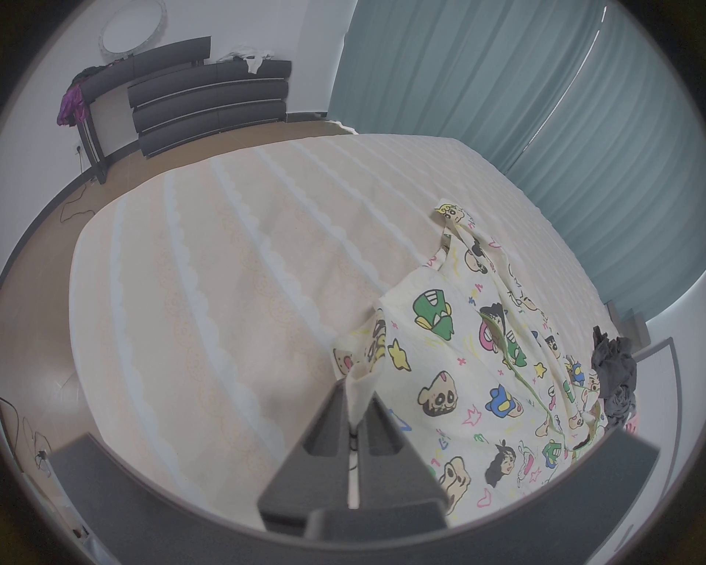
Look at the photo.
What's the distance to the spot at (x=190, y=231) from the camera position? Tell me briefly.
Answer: Depth: 16.0 cm.
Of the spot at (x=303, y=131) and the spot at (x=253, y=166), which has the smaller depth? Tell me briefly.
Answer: Going with the spot at (x=253, y=166).
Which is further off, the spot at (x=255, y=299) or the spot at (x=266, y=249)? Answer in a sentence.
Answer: It would be the spot at (x=266, y=249).
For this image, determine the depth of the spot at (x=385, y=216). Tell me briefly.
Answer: Depth: 25.5 cm.
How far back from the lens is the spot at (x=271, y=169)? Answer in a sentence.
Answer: The depth is 24.8 cm.
